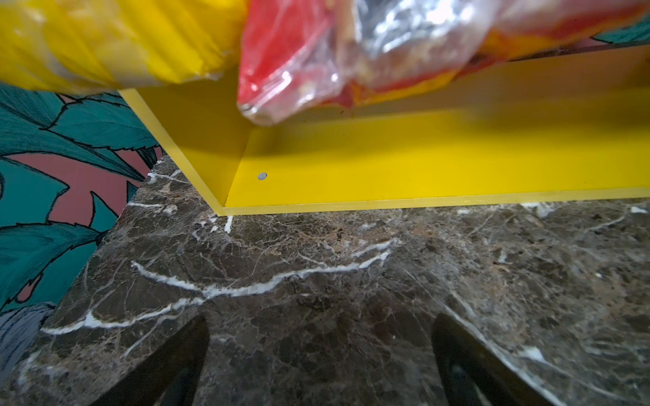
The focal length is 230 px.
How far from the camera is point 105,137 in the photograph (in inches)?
11.53

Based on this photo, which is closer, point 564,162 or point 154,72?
point 154,72

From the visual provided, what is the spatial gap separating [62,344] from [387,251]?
0.257m

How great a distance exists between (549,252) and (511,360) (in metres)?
0.080

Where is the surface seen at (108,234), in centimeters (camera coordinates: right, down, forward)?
(-21.6, 3.7, 23.4)

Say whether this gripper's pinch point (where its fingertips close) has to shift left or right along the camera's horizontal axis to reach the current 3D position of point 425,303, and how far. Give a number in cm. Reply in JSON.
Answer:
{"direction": "right", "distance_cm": 7.2}

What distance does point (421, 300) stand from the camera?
0.507 ft

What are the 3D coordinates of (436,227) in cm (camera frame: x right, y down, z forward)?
(9.5, 2.4, 18.4)

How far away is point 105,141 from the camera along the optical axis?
293 mm

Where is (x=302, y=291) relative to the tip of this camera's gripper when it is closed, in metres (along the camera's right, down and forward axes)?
(-0.011, 0.016, 0.076)

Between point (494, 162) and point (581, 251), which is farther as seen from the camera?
point (494, 162)

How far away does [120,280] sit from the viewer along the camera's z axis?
199mm

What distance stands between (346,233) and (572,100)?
26.9 centimetres

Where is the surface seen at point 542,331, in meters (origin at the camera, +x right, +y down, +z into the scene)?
(0.133, 0.075, 0.135)

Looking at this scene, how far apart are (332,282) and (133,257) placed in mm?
187

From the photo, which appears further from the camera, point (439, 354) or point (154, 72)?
point (439, 354)

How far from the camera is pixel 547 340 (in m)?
0.132

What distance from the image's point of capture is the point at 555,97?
239mm

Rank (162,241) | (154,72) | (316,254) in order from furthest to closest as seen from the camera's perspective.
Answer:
(162,241) → (316,254) → (154,72)

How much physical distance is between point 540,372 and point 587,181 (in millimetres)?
148

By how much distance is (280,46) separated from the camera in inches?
1.66

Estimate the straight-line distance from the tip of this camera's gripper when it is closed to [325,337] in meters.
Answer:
0.066

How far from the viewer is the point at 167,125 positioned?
0.155 metres

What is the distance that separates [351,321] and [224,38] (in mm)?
157

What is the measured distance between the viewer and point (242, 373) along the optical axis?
0.145m

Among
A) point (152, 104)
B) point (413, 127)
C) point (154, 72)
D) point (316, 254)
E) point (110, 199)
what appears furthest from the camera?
point (110, 199)

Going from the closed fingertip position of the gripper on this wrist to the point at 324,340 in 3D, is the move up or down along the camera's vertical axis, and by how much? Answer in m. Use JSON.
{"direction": "down", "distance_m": 0.037}
